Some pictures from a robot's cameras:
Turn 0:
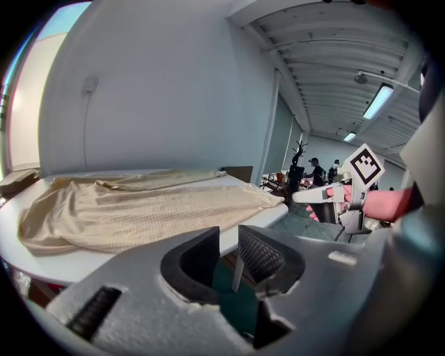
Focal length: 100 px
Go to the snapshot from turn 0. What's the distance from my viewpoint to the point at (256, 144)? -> Approx. 55.1 in
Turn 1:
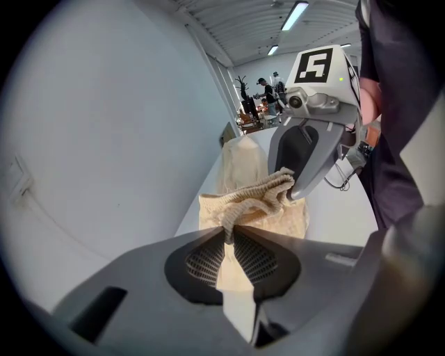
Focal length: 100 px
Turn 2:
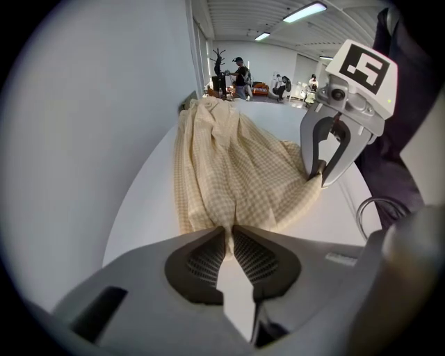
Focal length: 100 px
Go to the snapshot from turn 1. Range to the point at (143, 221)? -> Approx. 12.0 in
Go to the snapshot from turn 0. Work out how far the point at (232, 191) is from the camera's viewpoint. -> Approx. 16.0 in
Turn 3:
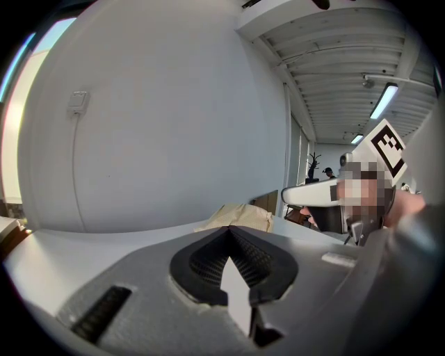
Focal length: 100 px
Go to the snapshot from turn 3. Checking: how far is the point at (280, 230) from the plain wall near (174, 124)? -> Approx. 26.0 in
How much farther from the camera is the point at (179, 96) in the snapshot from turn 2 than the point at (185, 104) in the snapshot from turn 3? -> 8.2 in
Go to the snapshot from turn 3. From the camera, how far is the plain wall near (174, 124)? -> Approx. 16.8 in
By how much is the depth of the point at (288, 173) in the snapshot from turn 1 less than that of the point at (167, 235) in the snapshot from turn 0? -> 1.8 in
